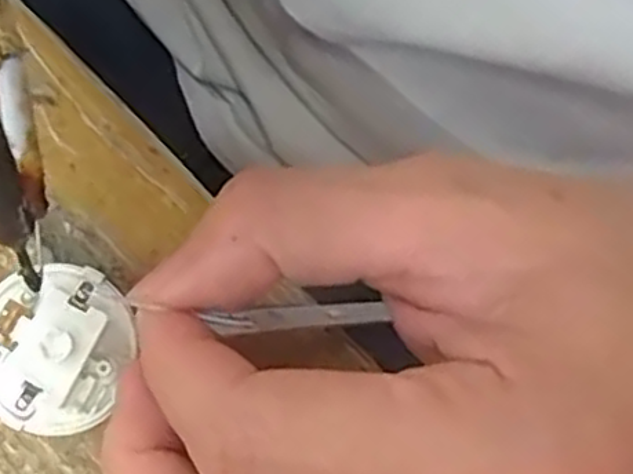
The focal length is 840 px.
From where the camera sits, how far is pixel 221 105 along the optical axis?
0.364 metres

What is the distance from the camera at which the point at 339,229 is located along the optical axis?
16.3cm

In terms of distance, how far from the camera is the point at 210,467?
0.137 m

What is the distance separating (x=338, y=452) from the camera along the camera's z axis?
0.131 metres

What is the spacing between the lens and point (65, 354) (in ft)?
0.556

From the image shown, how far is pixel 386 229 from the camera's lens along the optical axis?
0.163 m

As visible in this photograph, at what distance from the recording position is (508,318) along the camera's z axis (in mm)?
149

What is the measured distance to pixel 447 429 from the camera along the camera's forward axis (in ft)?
0.422

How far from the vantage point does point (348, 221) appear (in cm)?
16.3

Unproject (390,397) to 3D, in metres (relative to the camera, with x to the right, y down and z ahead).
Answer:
(0.010, 0.025, 0.134)
